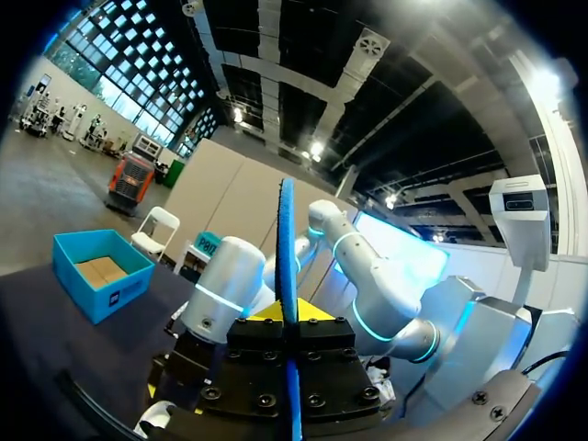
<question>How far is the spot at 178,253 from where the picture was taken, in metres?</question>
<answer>approximately 2.292 metres</answer>
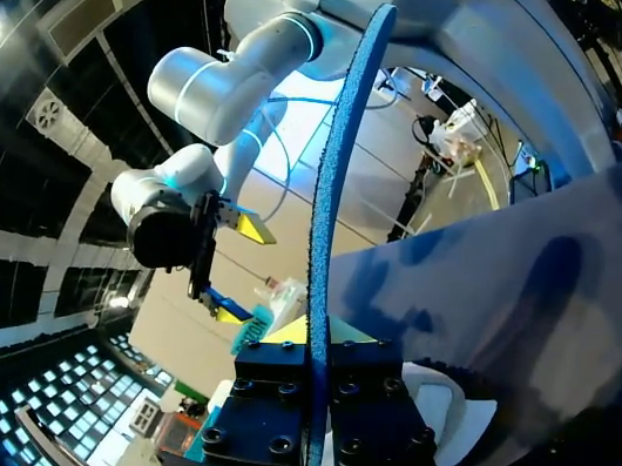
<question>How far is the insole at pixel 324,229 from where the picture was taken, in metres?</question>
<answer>approximately 0.075 metres</answer>
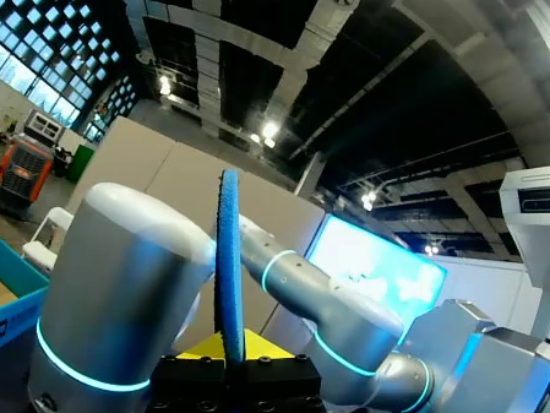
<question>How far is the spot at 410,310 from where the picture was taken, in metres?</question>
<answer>approximately 1.539 metres</answer>
